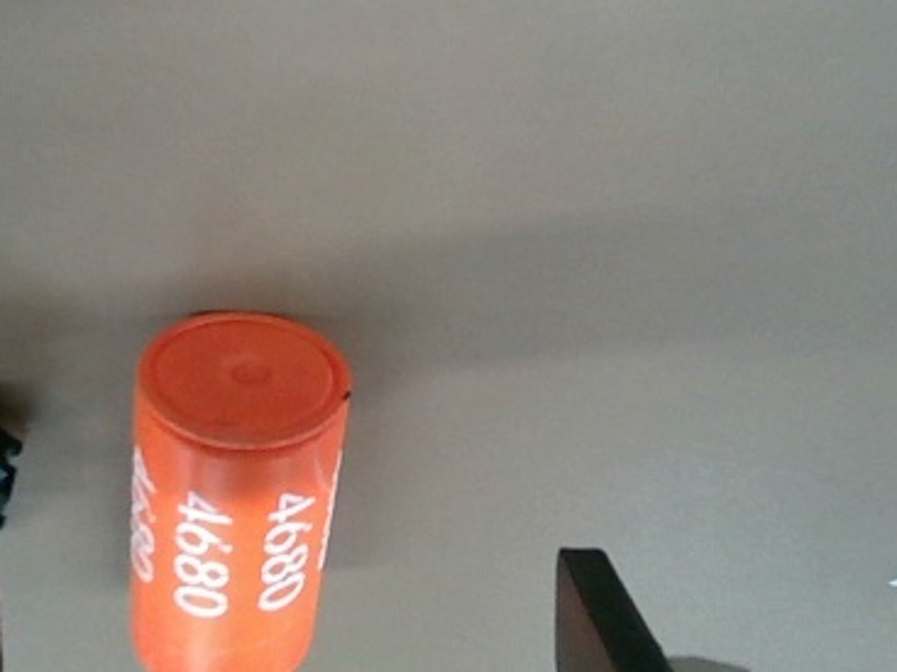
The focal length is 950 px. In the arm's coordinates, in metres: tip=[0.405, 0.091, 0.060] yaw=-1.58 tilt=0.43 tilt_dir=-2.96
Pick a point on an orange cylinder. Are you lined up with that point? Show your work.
Orange cylinder: at (240, 399)
Spot straight below the gripper: (277, 455)
Offset right in the picture ≈ -0.007 m
Offset up in the picture ≈ 0.005 m
Picture right, in the arm's axes = (cos(yaw), sin(yaw)) = (cos(-1.58), sin(-1.58)) = (-0.009, -1.000)
Picture up, in the arm's axes = (-sin(yaw), cos(yaw)) = (1.000, -0.009)
Move = offset right × picture right + offset up × picture up = -0.007 × (-0.009, -1.000) + 0.005 × (1.000, -0.009) = (0.005, 0.007) m
Goal = tip + move = (0.405, 0.091) + (0.005, 0.007) = (0.410, 0.098) m
Length of the move = √(0.005² + 0.007²) = 0.009 m
Lined up (within 0.02 m)? 0.009 < 0.02, so yes
